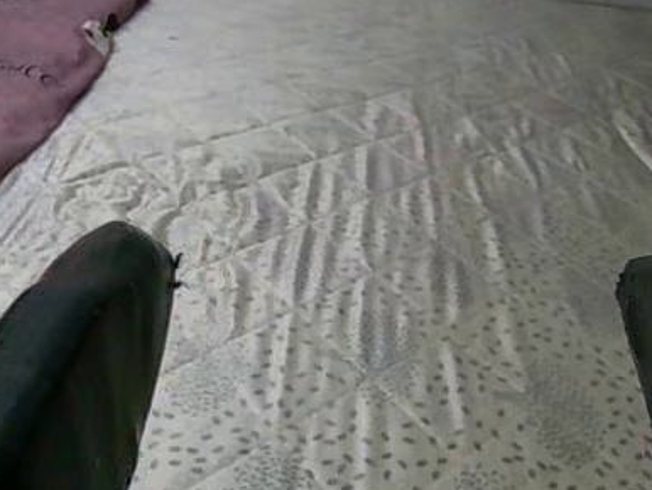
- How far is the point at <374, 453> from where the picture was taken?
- About 0.523 m.
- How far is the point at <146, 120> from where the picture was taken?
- About 0.850 m.
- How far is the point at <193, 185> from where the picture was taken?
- About 0.761 m.
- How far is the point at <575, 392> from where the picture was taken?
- About 0.596 m.
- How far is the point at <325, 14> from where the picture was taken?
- About 1.202 m.
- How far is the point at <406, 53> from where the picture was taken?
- About 1.118 m.
